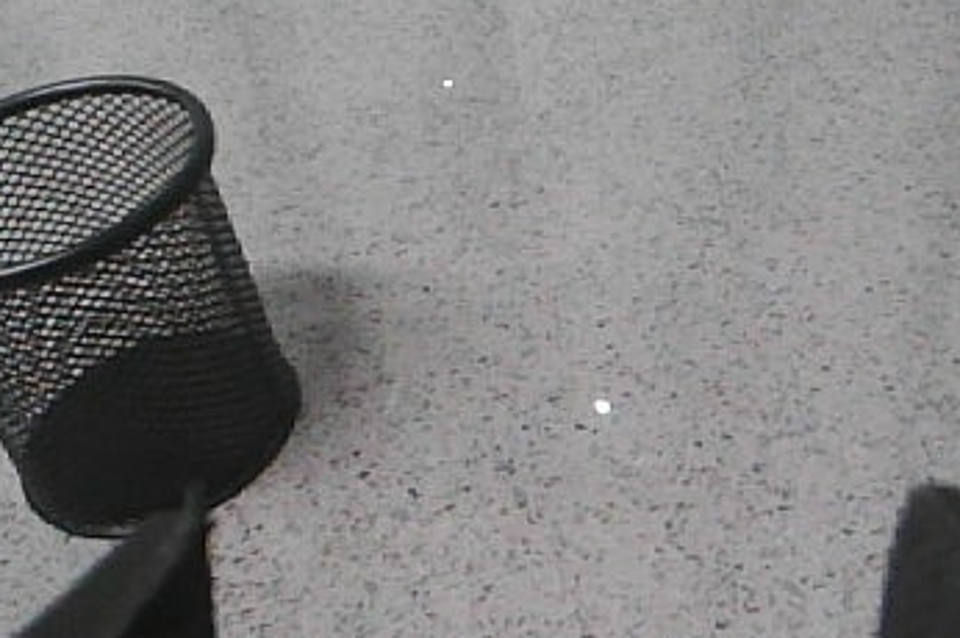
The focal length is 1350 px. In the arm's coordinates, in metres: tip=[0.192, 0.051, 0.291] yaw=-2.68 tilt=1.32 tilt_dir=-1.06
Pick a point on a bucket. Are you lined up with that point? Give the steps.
Bucket: pixel (87, 300)
Going straight down, the gripper lands: below the image
Offset right in the image ≈ -0.132 m
Offset up in the image ≈ 0.186 m
Image right, in the arm's axes = (cos(yaw), sin(yaw)) = (cos(-2.68), sin(-2.68)) = (-0.895, -0.445)
Image up, in the arm's axes = (-sin(yaw), cos(yaw)) = (0.445, -0.895)
Move = offset right * image right + offset up * image up = -0.132 * (-0.895, -0.445) + 0.186 * (0.445, -0.895) = (0.201, -0.108) m
Goal = tip + move = (0.192, 0.051) + (0.201, -0.108) = (0.393, -0.057) m
Length of the move = sqrt(0.201^2 + (-0.108)^2) = 0.228 m
Lined up (within 0.02 m)? 0.228 >= 0.02, so no
